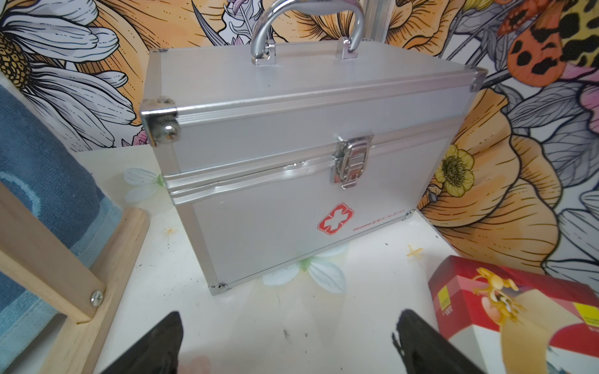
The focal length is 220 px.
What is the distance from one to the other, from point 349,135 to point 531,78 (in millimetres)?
210

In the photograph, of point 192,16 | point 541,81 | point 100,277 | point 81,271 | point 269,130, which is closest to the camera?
point 269,130

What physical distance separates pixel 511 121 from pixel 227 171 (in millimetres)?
296

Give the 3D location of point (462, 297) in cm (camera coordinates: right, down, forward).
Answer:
(12.3, 7.8, 16.6)

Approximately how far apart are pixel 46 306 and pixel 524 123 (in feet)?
1.46

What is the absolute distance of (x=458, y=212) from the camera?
1.027 feet

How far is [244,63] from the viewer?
0.17 m

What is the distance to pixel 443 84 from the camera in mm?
175

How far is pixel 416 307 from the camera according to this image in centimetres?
20.1

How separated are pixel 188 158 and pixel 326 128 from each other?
85 mm

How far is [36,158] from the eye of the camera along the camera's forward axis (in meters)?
0.16

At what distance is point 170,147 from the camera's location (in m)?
0.11

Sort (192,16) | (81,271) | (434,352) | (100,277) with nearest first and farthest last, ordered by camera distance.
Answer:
(434,352) → (81,271) → (100,277) → (192,16)

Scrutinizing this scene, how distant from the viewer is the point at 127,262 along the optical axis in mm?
204

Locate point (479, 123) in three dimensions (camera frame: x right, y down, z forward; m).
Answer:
(0.215, -0.071, 0.274)

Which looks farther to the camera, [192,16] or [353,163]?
[192,16]

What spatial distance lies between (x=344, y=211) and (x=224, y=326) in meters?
0.14

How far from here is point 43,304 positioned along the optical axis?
0.15 m

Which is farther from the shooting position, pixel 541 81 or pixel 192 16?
pixel 192 16

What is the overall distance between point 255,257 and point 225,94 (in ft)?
0.42

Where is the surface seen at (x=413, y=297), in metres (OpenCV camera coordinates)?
(0.107, 0.098, 0.207)

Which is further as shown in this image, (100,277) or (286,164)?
(100,277)

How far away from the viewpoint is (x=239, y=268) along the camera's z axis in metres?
0.19
